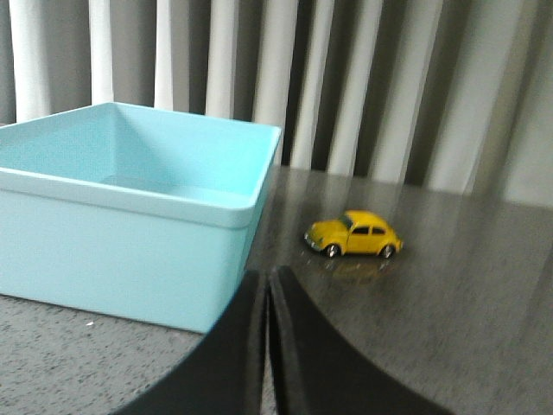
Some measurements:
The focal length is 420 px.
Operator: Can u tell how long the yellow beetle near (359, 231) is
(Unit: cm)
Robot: Approx. 10.1 centimetres
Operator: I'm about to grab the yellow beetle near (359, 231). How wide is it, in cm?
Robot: Approx. 5.0 centimetres
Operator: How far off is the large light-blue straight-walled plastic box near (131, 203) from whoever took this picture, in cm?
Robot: Approx. 27.5 centimetres
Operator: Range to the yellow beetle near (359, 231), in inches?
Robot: Approx. 18.2 inches
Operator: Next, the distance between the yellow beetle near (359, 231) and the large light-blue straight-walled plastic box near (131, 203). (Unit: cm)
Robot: Approx. 26.6 centimetres
